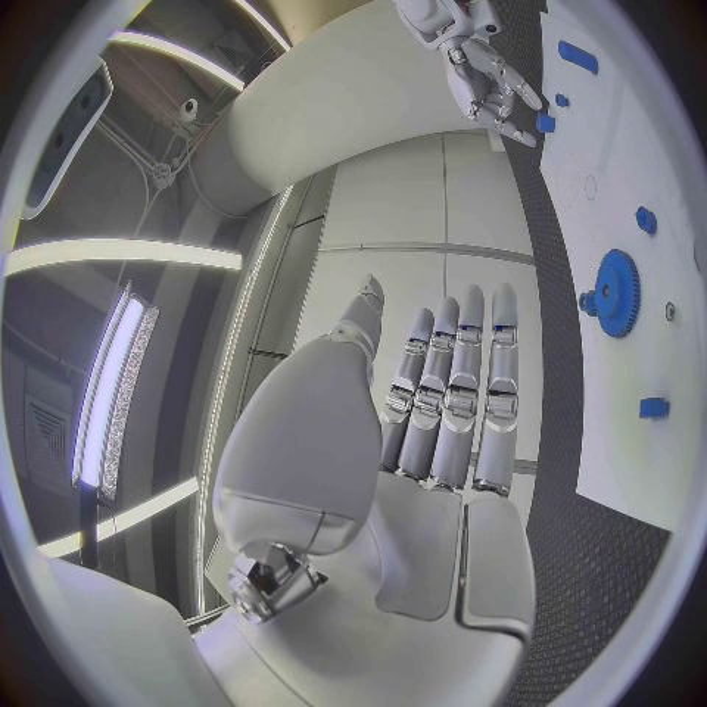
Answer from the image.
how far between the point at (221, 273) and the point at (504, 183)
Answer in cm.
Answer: 231.5 centimetres or so.
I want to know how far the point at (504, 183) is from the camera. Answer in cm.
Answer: The depth is 86.7 centimetres.
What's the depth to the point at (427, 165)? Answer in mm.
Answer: I'd estimate 1097 millimetres.
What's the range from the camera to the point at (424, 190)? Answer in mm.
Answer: 1073 millimetres, roughly.
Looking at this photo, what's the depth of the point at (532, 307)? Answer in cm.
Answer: I'd estimate 74.4 centimetres.
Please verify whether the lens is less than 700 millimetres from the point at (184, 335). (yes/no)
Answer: no
